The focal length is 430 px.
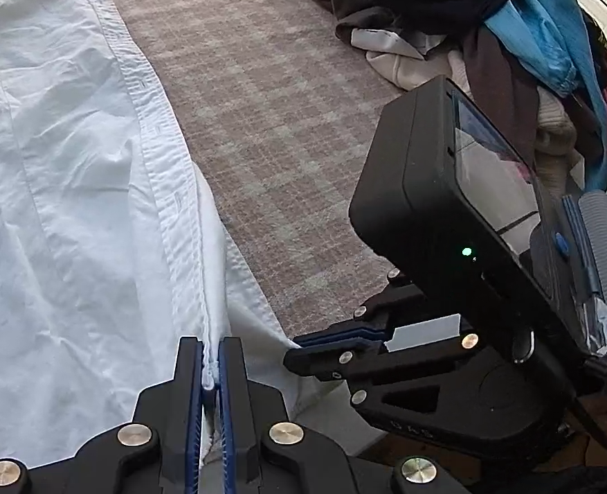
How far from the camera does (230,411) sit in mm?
89

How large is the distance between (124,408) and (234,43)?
0.300 m

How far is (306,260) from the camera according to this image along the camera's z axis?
0.863 feet

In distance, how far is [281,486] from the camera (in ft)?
0.238

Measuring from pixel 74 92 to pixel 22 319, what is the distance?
16.3 centimetres

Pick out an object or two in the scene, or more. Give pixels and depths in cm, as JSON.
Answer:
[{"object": "shirt", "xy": [25, 198], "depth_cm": 20.3}]

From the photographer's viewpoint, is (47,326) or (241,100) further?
(241,100)

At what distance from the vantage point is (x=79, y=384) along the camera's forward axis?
0.176m

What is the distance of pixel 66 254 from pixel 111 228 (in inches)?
1.14

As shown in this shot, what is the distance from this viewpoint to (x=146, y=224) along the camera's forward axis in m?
0.213

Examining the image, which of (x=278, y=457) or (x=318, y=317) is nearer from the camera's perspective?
(x=278, y=457)

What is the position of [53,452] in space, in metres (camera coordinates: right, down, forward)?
(-0.112, 0.100, 0.159)

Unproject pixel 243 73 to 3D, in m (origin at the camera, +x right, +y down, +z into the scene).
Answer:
(-0.044, -0.139, 0.321)

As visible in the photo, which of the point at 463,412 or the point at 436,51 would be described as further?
the point at 436,51

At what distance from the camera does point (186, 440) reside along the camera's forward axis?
80mm

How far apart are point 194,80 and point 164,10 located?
10.7 cm

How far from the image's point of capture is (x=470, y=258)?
92mm

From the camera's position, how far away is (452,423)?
116mm
